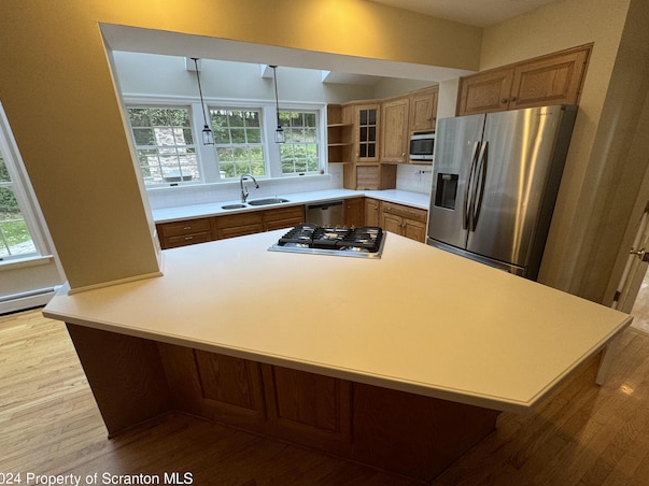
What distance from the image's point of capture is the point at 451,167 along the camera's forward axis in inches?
97.6

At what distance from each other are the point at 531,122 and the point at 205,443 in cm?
280

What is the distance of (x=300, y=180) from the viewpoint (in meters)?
4.30

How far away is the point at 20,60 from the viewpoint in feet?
3.59

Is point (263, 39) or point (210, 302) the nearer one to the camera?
point (210, 302)

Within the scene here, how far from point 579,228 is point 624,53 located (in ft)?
3.52

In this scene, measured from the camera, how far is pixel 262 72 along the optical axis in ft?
11.9

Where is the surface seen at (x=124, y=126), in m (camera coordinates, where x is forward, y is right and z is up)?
(1.31, -0.93, 0.54)

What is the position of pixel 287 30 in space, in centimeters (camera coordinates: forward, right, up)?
(158, -20, 118)

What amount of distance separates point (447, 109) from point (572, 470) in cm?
272

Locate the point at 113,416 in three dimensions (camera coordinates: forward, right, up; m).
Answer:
(1.58, -1.18, -0.97)

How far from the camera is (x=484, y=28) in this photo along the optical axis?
7.48 feet

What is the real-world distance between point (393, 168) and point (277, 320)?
3705 mm

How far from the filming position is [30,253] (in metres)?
2.90

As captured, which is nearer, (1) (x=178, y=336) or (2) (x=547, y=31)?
(1) (x=178, y=336)

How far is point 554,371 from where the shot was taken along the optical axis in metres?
0.82

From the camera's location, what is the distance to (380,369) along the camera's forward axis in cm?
85

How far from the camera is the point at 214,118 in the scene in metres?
3.63

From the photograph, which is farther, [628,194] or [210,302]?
[628,194]

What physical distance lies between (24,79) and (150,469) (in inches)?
73.3

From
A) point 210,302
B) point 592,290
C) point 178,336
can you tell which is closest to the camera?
point 178,336

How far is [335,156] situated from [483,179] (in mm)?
2551

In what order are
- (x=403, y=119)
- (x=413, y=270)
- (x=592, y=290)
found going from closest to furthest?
1. (x=413, y=270)
2. (x=592, y=290)
3. (x=403, y=119)
